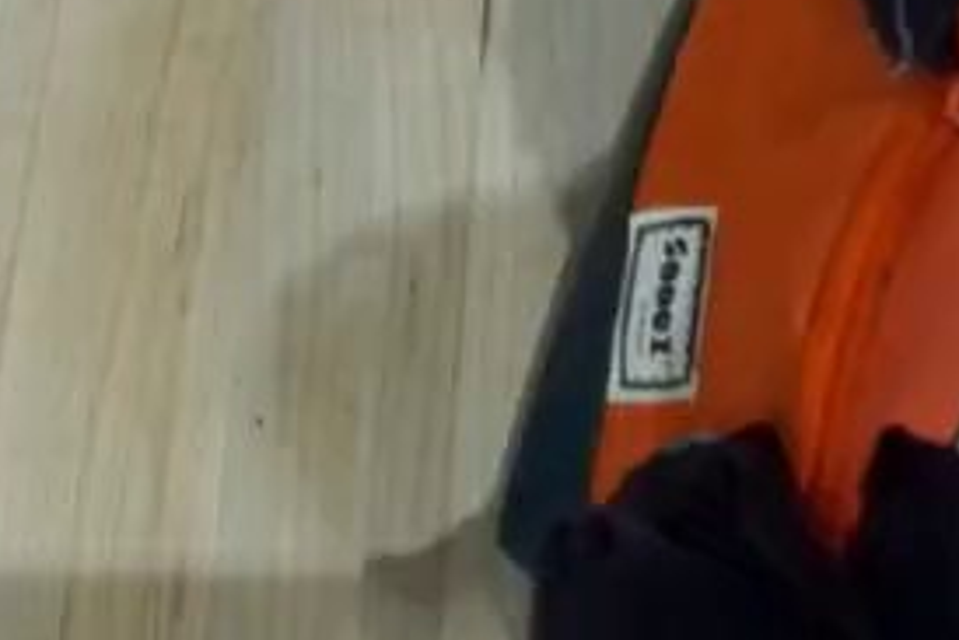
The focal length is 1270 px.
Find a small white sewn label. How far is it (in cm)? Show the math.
Position in the image: (673, 232)
Endpoints: (651, 401), (672, 210)
Apparent size = sqrt((672 - 651)^2 + (401 - 210)^2) = 192 px
Physical size: about 3.3 cm
Depth = focal length * physical size / apparent size = 1270 * 3.3 / 192 = 21.8 cm
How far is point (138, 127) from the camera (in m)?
0.268
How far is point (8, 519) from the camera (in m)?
0.242
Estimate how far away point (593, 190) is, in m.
0.286
